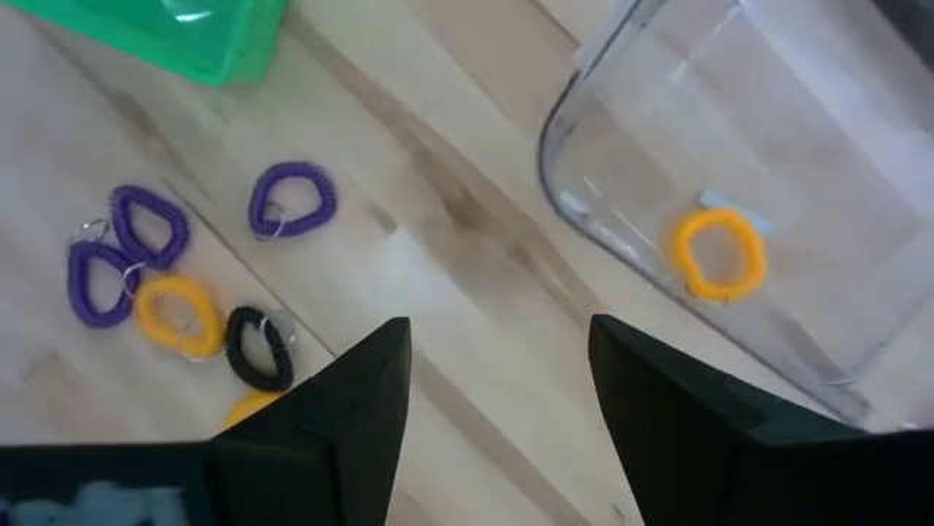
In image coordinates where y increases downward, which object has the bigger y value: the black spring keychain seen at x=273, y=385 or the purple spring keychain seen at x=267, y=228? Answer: the black spring keychain
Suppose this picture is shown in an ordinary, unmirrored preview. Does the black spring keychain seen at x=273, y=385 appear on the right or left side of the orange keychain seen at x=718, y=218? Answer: left
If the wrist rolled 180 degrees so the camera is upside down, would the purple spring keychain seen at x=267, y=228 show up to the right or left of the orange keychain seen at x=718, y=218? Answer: right
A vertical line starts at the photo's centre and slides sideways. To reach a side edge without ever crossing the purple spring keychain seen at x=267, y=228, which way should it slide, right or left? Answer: right
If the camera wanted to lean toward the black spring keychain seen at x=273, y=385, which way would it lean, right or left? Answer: left
